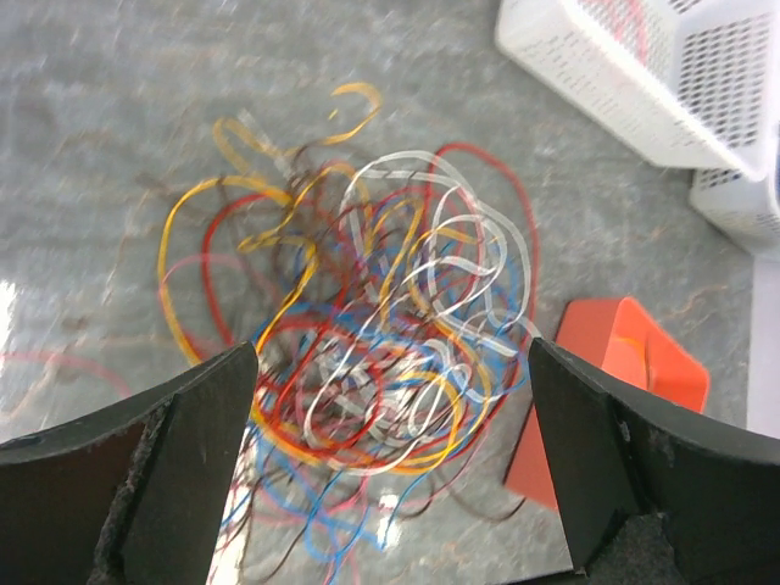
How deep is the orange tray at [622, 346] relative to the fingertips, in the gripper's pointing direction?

That'd be 20.3 centimetres.

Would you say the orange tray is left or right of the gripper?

Right for the orange tray.

